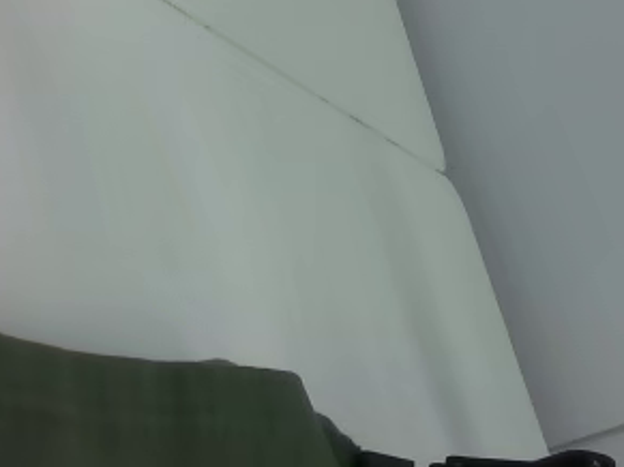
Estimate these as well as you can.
### Quick one: depth of the spot at [481, 433]? (in cm) Reply in plain English.
Maybe 74.2 centimetres.

### Depth estimate for the spot at [181, 131], please. (in cm) Reply in plain English.
The depth is 52.5 centimetres.

### What is the distance between the camera and the spot at [496, 440]? (in cm) Reply in plain English.
76.4 centimetres from the camera.

### Quick one: depth of the spot at [299, 292]? (in cm) Reply in plain English.
It's about 57.7 centimetres away.

### What distance separates the spot at [266, 33] from the camera? (in cm) Reply in plain English.
Somewhere near 66.6 centimetres.

